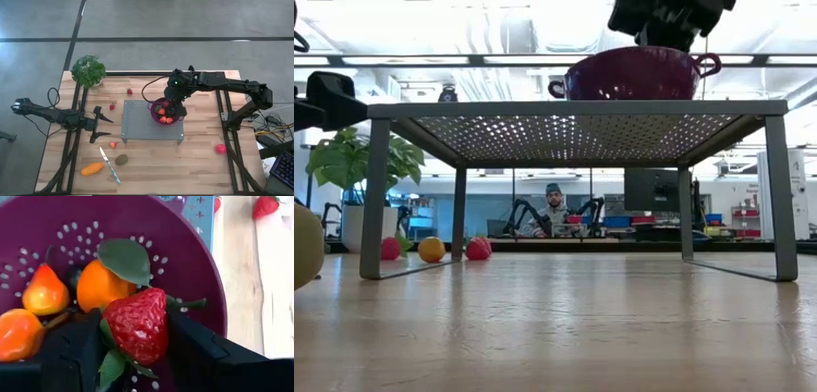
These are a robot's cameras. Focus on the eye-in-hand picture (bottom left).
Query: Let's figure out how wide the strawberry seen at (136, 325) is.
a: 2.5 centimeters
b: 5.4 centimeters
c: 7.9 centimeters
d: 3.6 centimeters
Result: a
